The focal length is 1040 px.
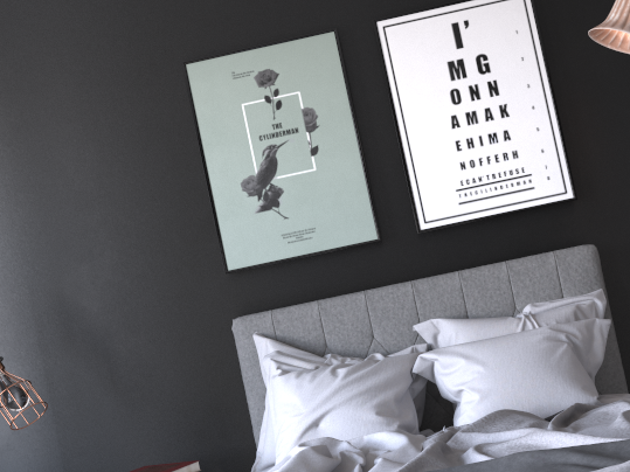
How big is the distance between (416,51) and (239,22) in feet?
2.97

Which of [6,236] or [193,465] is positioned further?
[6,236]

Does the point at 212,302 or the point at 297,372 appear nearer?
the point at 297,372

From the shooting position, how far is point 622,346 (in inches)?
197

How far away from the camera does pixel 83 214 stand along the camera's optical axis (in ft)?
17.3

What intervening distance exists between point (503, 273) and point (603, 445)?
192 cm

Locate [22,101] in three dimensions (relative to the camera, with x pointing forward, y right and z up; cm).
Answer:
(531, -148, 68)

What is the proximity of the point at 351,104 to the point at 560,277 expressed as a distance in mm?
1315

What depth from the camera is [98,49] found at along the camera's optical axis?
528 centimetres

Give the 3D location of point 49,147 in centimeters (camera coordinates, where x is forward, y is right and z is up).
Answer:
(529, -134, 45)

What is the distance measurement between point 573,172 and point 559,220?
24 cm

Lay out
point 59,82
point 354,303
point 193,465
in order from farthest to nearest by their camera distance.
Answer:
point 59,82 → point 354,303 → point 193,465

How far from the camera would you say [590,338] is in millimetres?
4513

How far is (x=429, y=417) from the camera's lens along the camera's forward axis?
4.90 metres

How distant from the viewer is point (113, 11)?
17.3ft

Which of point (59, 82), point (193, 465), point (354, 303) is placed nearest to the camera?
point (193, 465)

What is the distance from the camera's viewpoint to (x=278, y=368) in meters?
4.72

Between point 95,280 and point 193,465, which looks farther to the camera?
point 95,280

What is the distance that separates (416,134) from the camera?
5.07m

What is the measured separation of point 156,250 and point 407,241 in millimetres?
1259

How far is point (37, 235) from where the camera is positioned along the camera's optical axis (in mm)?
5283

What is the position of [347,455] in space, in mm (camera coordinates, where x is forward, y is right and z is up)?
(3687, 117, -781)

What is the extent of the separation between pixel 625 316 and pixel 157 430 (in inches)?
93.8
